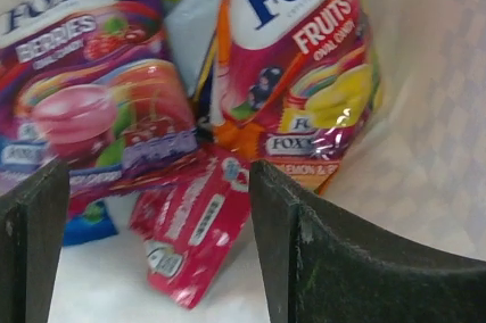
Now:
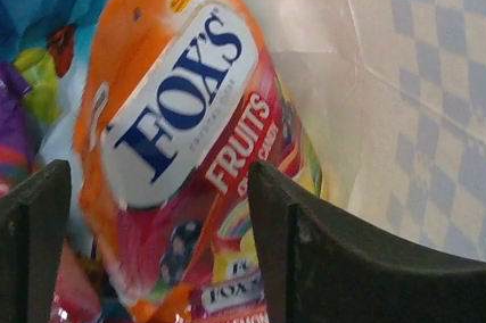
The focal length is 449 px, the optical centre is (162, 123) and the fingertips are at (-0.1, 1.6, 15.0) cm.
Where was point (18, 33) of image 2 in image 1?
out of view
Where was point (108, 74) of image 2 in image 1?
out of view
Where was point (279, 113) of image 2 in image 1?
[357, 15]
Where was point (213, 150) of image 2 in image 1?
[303, 22]
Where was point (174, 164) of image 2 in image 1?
[274, 21]
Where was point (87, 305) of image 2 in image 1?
[186, 119]
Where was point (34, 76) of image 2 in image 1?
out of view
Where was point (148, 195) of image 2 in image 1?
[251, 38]
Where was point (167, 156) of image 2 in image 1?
[271, 13]
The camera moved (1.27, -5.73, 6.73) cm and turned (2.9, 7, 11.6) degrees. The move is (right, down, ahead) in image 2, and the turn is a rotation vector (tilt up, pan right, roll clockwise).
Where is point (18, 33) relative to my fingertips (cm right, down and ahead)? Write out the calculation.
In image 1: out of view, so can't triangulate
Depth by eye: about 19.3 cm
Right of the camera = (x - centre x) * depth / focal length = (18 - 162) * 19.3 / 449 = -6.2 cm
Down from the camera = (y - centre y) * depth / focal length = (33 - 123) * 19.3 / 449 = -3.9 cm
From the fingertips = (right, down, depth) - fingertips = (-6.2, -3.9, 19.3) - (-0.1, 1.6, 15.0) = (-6.1, -5.5, 4.3) cm
Between the fingers? no
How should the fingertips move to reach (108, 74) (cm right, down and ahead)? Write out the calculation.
In image 1: out of view, so can't triangulate
Depth by eye: about 16.0 cm
Right of the camera = (x - centre x) * depth / focal length = (108 - 162) * 16.0 / 449 = -1.9 cm
Down from the camera = (y - centre y) * depth / focal length = (74 - 123) * 16.0 / 449 = -1.7 cm
From the fingertips = (right, down, depth) - fingertips = (-1.9, -1.7, 16.0) - (-0.1, 1.6, 15.0) = (-1.8, -3.3, 1.0) cm
Between the fingers? no
